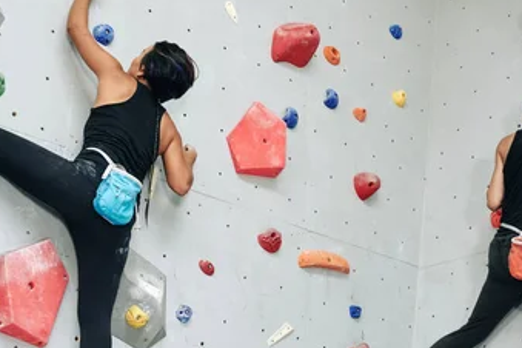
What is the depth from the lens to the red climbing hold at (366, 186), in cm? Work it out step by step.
Edge pixels: (366, 171), (366, 200)
Physical size across the view ≈ 11.2 cm
Size in the image = 200 − 171 = 29 px
Focal length ≈ 800 px
Depth = focal length × physical size / size in the image = 800 × 11.2 / 29 = 309.0 cm
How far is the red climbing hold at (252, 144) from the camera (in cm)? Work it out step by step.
Edge pixels: (256, 101), (256, 176)
Physical size across the view ≈ 25.8 cm
Size in the image = 176 − 101 = 75 px
Depth = focal length × physical size / size in the image = 800 × 25.8 / 75 = 275.2 cm
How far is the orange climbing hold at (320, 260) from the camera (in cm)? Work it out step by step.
Edge pixels: (297, 258), (349, 265)
Physical size across the view ≈ 19.3 cm
Size in the image = √((349 − 297)² + (265 − 258)²) = 52 px
Depth = focal length × physical size / size in the image = 800 × 19.3 / 52 = 296.9 cm
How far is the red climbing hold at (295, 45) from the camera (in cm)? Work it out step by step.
Edge pixels: (271, 44), (319, 44)
Physical size across the view ≈ 17.1 cm
Size in the image = 319 − 271 = 48 px
Depth = focal length × physical size / size in the image = 800 × 17.1 / 48 = 285.0 cm
